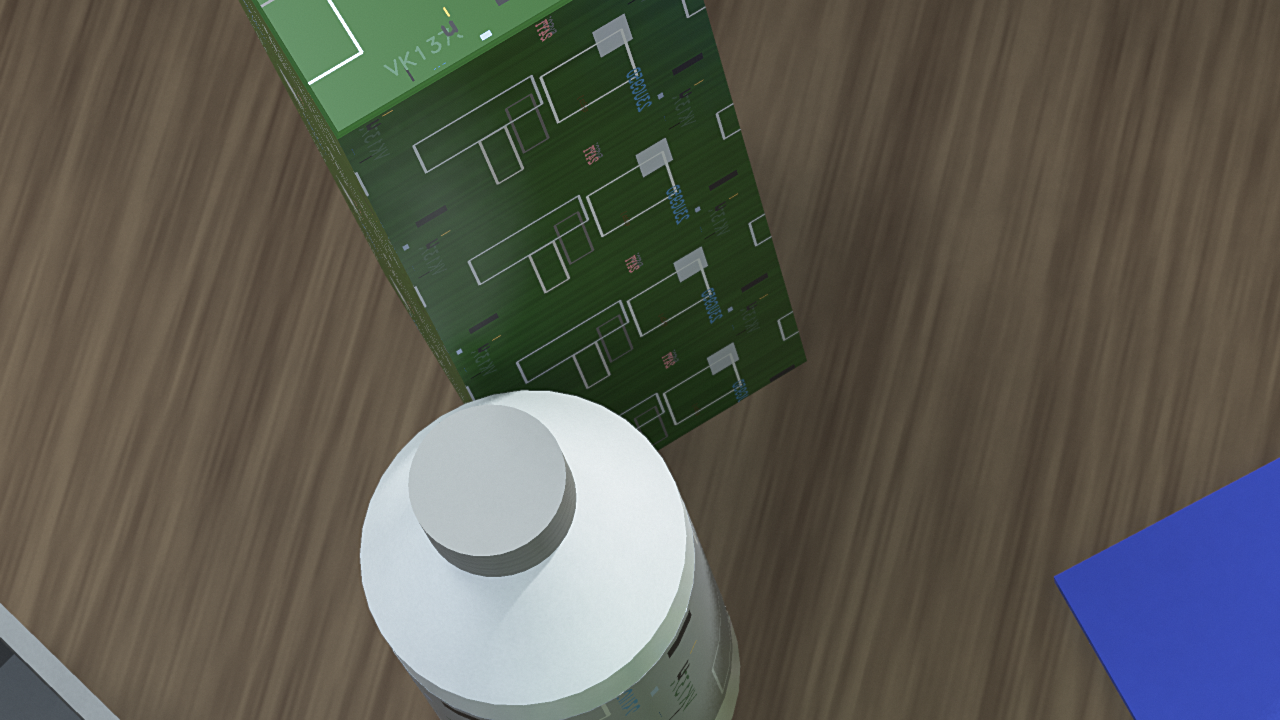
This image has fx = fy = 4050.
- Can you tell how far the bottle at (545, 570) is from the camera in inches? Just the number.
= 30.3
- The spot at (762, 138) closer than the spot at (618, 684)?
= no
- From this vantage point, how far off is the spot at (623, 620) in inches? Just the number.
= 30.7
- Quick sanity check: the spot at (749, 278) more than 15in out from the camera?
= yes
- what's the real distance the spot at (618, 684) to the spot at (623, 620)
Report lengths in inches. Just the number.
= 0.7
